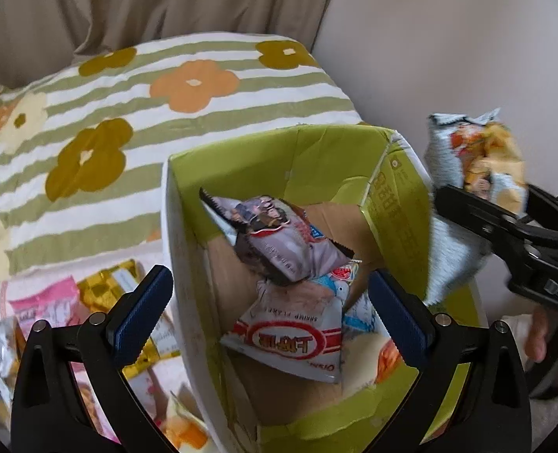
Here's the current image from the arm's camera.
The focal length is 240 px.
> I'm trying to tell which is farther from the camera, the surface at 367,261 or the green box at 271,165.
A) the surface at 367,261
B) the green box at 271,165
A
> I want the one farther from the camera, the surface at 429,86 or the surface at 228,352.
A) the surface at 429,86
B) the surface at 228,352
A
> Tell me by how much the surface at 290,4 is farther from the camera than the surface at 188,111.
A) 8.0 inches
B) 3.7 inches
A
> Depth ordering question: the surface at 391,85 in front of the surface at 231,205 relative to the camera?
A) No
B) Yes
A
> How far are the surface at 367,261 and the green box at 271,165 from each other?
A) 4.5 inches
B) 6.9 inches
B
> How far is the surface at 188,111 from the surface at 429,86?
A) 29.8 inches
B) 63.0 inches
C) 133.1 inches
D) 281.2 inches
A
